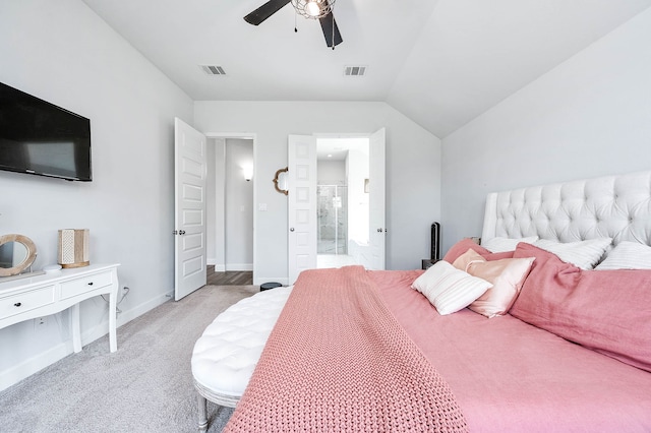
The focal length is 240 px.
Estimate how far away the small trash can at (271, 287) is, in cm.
284.4
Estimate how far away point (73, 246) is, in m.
1.717
